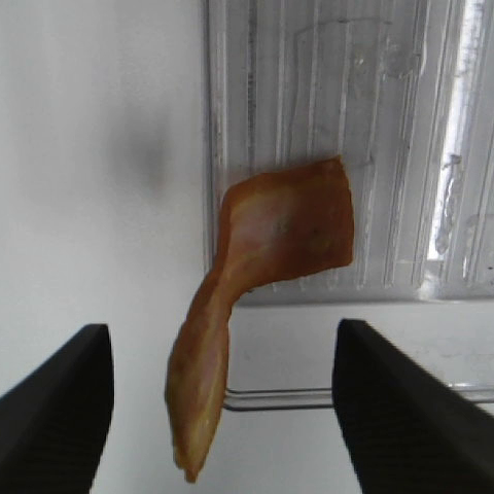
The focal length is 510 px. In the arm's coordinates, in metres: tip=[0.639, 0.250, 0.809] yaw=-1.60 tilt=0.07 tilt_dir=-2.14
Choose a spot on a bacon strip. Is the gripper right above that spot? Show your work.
Bacon strip: at (275, 237)
Going straight down, the gripper lands at: (219, 343)
Gap right in the image: about 0.025 m
Gap up in the image: about -0.001 m
Image right, in the arm's axes = (cos(yaw), sin(yaw)) = (cos(-1.60), sin(-1.60)) = (-0.029, -1.000)
Image up, in the arm's axes = (-sin(yaw), cos(yaw)) = (1.000, -0.029)
Move = gap right * image right + gap up * image up = 0.025 * (-0.029, -1.000) + (-0.001) * (1.000, -0.029) = (-0.002, -0.025) m
Target = tip + move = (0.639, 0.250) + (-0.002, -0.025) = (0.637, 0.225) m
Distance to move = sqrt((-0.002)^2 + (-0.025)^2) = 0.025 m
Lined up (within 0.02 m)? 0.025 >= 0.02, so no
